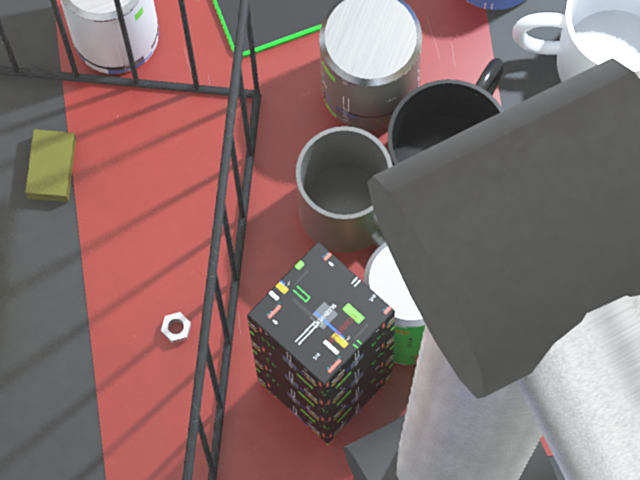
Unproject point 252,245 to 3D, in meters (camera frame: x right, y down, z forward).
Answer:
(-0.050, 0.004, 1.971)

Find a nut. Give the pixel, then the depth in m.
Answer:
[180, 336], 1.942 m

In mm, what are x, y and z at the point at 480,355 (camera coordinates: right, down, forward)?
(65, 47, 1076)

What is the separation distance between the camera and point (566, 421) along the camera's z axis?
1103mm

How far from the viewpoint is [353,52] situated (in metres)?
1.895

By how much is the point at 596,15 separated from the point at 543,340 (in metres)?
0.962

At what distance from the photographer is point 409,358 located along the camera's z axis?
6.297 ft

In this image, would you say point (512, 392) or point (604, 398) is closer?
point (604, 398)

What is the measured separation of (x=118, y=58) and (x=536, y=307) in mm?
945

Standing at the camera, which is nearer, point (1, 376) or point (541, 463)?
point (541, 463)

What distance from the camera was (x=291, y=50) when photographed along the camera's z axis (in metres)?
2.013

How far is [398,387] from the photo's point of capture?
1939 mm

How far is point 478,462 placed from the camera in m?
1.482

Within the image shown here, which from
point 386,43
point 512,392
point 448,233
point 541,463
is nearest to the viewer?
point 448,233

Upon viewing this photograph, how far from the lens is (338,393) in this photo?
5.936ft

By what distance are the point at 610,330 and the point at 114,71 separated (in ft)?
3.175

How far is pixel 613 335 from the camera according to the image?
108.7 cm

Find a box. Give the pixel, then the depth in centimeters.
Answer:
(322, 342), 175.0 centimeters

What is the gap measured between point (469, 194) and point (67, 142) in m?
0.940
